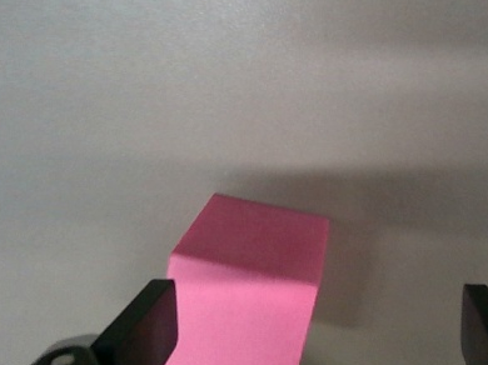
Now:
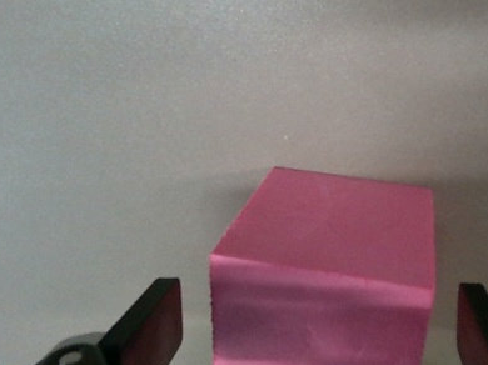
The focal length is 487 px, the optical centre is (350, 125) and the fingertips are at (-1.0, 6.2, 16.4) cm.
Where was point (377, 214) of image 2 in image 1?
[288, 233]
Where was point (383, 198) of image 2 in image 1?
[293, 222]
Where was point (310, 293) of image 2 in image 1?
[239, 287]
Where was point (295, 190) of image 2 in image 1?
[230, 212]
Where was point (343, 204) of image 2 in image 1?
[264, 224]
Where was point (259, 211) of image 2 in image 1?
[204, 225]
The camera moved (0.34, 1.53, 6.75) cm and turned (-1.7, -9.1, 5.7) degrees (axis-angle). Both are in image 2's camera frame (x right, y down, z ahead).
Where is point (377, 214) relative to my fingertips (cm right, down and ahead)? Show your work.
Match in image 1: (288, 233)
Lens distortion: small
With the camera's turn undone = (288, 233) rotated by (1.7, 9.1, -5.7) degrees = (376, 219)
Disparity in y = 219 - 214 = 5 px, too small to triangulate
Depth ~ 15.6 cm
Right of the camera = (x - centre x) * depth / focal length = (377 - 350) * 15.6 / 487 = 0.9 cm
Down from the camera = (y - centre y) * depth / focal length = (214 - 125) * 15.6 / 487 = 2.9 cm
From the fingertips = (right, down, depth) - fingertips = (0.9, 2.9, 15.6) - (-1.0, 6.2, 16.4) = (1.9, -3.3, -0.8) cm
Between the fingers? no
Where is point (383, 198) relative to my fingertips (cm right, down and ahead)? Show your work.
Match in image 1: (293, 222)
Lens distortion: small, but the shift is too small to rely on once the turn is undone
Depth ~ 16.6 cm
Right of the camera = (x - centre x) * depth / focal length = (383 - 350) * 16.6 / 487 = 1.1 cm
Down from the camera = (y - centre y) * depth / focal length = (198 - 125) * 16.6 / 487 = 2.5 cm
From the fingertips = (right, down, depth) - fingertips = (1.1, 2.5, 16.6) - (-1.0, 6.2, 16.4) = (2.1, -3.7, 0.2) cm
Between the fingers? no
